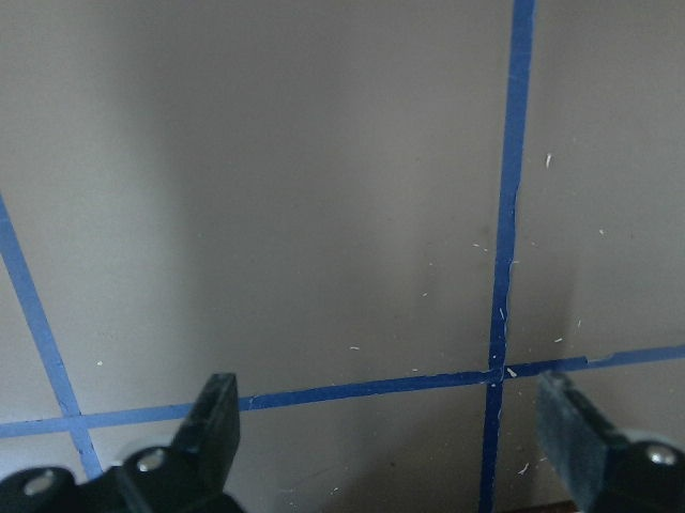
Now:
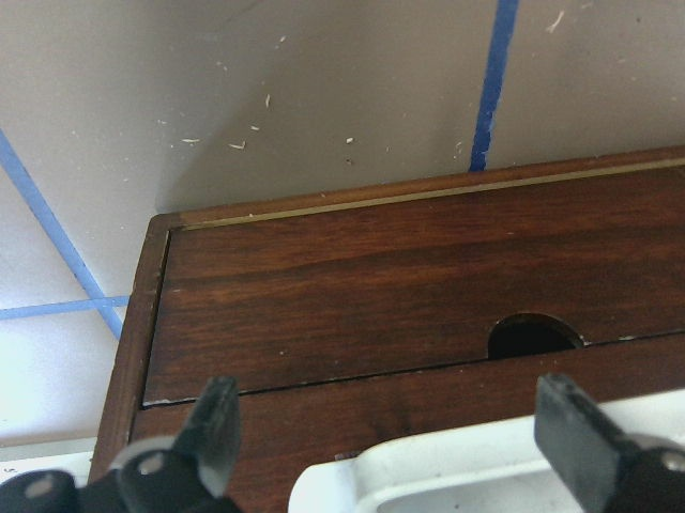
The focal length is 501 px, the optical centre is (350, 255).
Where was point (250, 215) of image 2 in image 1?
out of view
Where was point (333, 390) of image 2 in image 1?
out of view
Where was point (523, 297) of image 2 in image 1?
out of view
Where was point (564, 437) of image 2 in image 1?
on the gripper
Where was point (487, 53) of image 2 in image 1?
[479, 486]
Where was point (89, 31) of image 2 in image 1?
hidden
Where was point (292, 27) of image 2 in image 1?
[344, 481]
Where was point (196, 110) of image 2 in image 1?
out of view
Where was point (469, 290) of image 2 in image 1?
out of view
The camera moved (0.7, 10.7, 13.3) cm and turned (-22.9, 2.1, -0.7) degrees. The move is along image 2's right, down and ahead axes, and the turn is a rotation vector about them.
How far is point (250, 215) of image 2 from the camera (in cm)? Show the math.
Match in image 1: out of view, so can't triangulate
Estimated depth ≈ 26.8 cm
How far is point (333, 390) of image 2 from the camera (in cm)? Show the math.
Match in image 1: out of view, so can't triangulate
Estimated depth ≈ 19.8 cm
